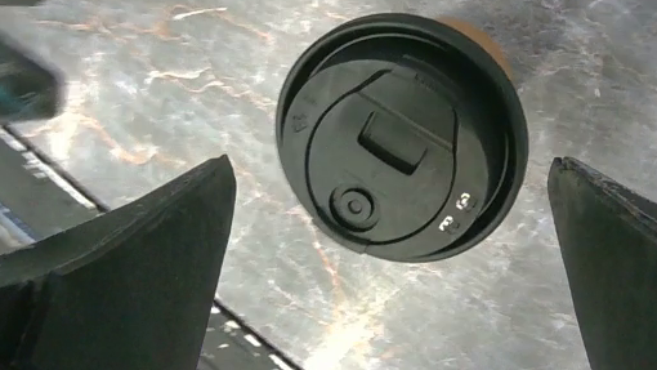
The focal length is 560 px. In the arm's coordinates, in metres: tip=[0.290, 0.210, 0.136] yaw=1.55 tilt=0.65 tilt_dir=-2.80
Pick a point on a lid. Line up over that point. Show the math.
Lid: at (401, 116)
Spot straight below the gripper: (412, 139)
Error right in the image ≈ -0.004 m
Error up in the image ≈ 0.007 m
Image right, in the arm's axes = (cos(yaw), sin(yaw)) = (cos(1.55), sin(1.55)) = (0.021, 1.000)
Image up, in the arm's axes = (-sin(yaw), cos(yaw)) = (-1.000, 0.021)
Move = error right × image right + error up × image up = -0.004 × (0.021, 1.000) + 0.007 × (-1.000, 0.021) = (-0.007, -0.004) m
New position = tip + move = (0.290, 0.210) + (-0.007, -0.004) = (0.283, 0.206) m
Length of the move = √((-0.007)² + (-0.004)²) = 0.008 m
Lined up before the move (within 0.02 m)? 0.008 < 0.02, so yes
